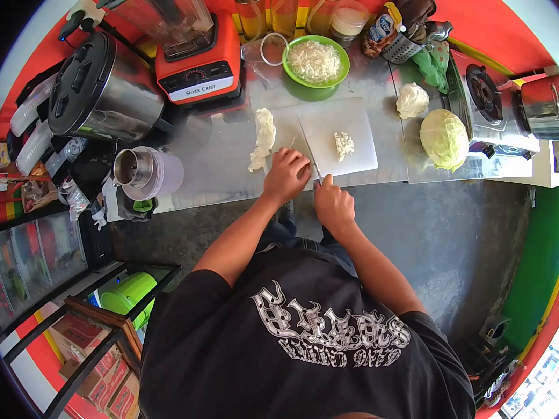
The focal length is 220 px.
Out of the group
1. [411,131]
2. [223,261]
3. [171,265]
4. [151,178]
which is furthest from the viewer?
[171,265]

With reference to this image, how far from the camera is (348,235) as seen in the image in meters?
0.42

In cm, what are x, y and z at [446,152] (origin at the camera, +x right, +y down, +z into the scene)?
(43.5, -15.4, 42.2)

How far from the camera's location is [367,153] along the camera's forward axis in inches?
20.89

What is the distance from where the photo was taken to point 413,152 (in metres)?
0.56

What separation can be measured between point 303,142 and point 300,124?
0.05m

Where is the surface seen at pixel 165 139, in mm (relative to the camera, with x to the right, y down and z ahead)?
(-340, -204, 545)

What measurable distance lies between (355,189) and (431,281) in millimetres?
1091

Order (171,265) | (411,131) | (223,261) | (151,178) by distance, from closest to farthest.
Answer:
(223,261), (151,178), (411,131), (171,265)

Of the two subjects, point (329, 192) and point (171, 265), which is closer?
point (329, 192)

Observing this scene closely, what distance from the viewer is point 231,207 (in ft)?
4.49

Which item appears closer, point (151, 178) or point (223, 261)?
point (223, 261)

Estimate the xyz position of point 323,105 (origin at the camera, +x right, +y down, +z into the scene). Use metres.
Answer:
(0.112, -0.275, 0.511)

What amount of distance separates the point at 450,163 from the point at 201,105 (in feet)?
2.35

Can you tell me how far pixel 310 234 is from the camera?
1.37 meters

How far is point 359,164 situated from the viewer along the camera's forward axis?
53.4 cm

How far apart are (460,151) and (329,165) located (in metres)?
0.39

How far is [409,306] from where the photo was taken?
0.34 metres

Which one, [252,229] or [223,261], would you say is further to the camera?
[252,229]

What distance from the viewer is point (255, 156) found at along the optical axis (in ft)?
1.75

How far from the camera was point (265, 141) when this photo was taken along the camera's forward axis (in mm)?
522

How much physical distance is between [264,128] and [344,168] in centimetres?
23.3

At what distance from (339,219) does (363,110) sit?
1.059 feet
